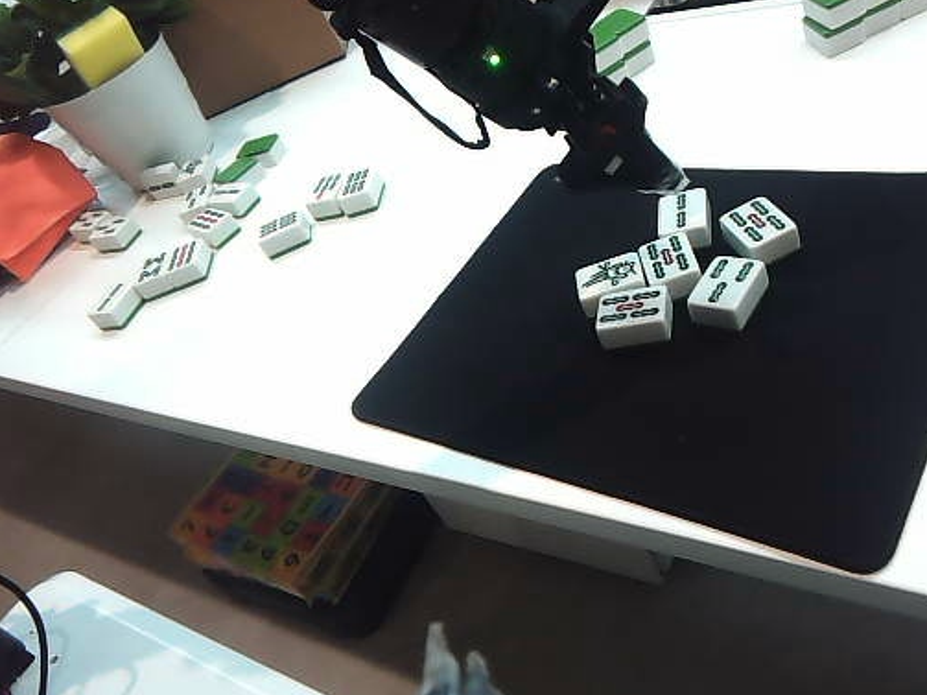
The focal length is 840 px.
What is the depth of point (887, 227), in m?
0.52
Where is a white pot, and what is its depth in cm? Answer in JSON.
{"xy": [128, 106], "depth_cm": 93.3}
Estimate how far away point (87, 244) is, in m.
0.96
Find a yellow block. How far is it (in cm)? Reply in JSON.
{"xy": [100, 41], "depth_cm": 89.6}
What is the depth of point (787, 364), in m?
0.47
